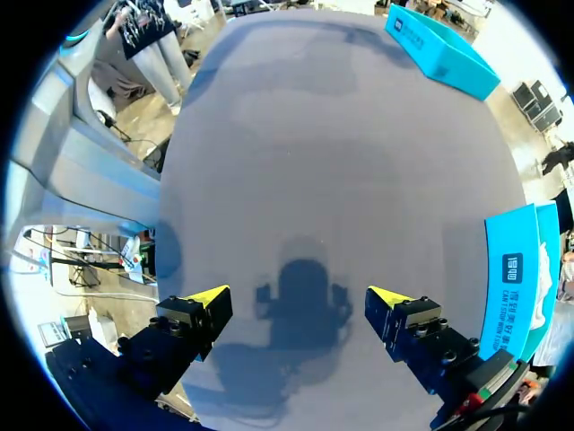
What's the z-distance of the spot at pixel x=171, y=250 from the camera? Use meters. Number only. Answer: 0.264
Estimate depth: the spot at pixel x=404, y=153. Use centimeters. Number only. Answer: 27.7
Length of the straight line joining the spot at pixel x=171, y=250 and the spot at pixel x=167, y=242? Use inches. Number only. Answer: 0.7
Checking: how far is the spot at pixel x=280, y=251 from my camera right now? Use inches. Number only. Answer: 10.2
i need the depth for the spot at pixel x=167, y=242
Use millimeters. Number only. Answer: 266
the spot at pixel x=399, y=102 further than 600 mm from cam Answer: Nope
